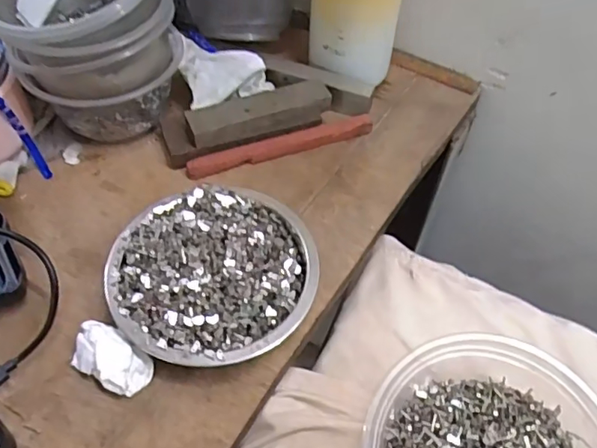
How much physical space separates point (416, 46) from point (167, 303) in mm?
333

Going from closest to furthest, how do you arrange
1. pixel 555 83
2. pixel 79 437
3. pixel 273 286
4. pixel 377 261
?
pixel 79 437, pixel 273 286, pixel 377 261, pixel 555 83

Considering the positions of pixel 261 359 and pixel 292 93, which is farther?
pixel 292 93

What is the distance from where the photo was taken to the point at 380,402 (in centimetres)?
28.7

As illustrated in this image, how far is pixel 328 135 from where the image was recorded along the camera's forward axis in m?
0.423

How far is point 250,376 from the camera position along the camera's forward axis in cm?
31.2

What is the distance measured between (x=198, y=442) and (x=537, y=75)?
15.16 inches

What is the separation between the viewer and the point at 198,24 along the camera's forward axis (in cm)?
46.2

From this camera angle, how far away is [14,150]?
15.51 inches

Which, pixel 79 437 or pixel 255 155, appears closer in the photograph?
pixel 79 437

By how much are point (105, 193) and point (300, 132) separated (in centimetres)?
15.0

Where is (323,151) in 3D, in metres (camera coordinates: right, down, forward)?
(0.019, -0.056, 0.424)

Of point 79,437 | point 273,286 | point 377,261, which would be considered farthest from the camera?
point 377,261

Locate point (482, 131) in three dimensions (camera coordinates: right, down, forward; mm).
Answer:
(171, -86, 507)

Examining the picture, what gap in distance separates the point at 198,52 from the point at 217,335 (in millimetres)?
249

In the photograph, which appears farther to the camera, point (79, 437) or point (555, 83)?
point (555, 83)

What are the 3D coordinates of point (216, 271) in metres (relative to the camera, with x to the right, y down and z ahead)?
(-0.048, 0.028, 0.321)

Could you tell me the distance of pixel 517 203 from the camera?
1.820ft

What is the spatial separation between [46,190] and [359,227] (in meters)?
0.223

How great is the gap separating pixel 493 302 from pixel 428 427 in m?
0.126

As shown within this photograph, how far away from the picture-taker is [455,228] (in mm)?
602

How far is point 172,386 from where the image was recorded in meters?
0.308

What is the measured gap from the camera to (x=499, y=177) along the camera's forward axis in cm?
53.7
